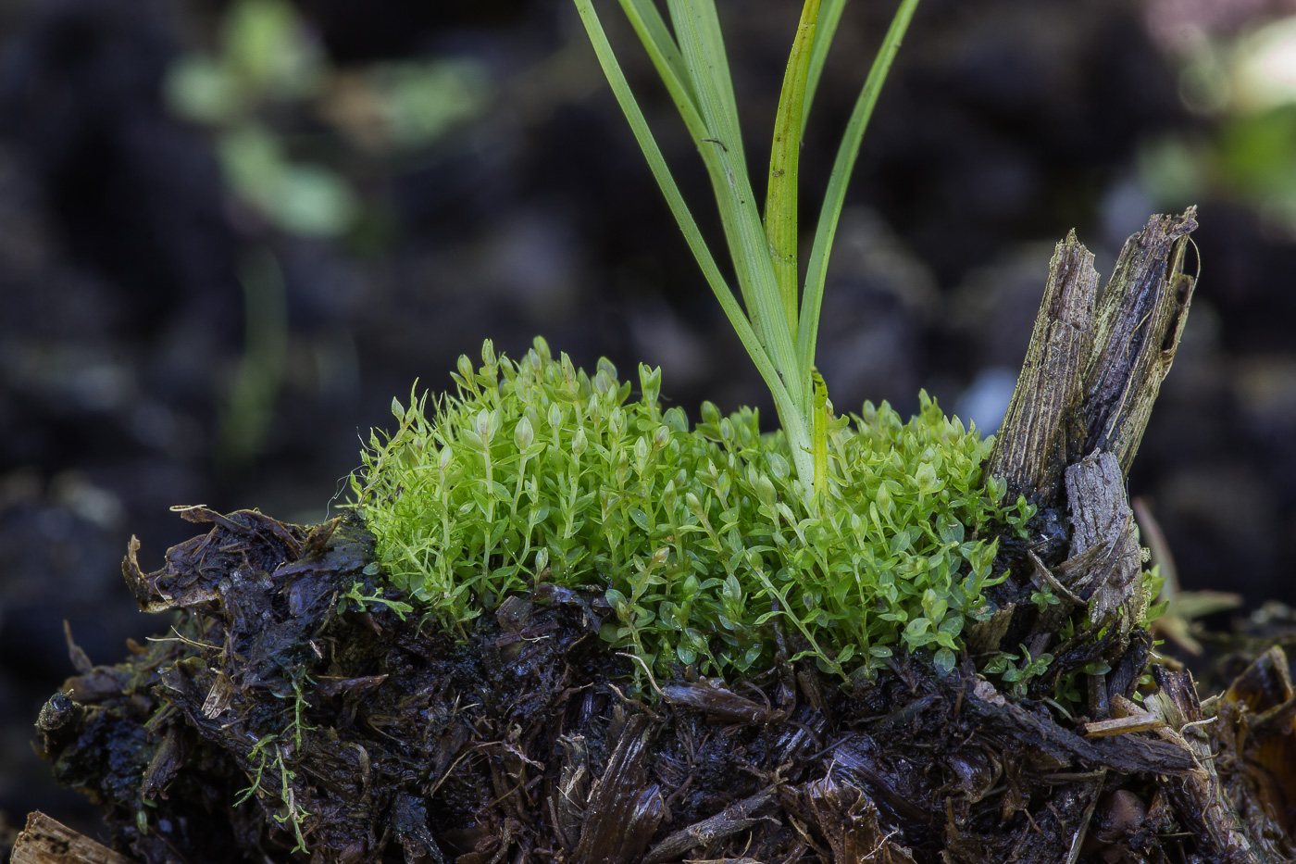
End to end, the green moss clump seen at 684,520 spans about 61 millimeters.
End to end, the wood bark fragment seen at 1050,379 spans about 27 millimeters.
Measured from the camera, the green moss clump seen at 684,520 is 98 millimeters away.
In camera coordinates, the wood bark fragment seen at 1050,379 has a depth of 100 millimeters.
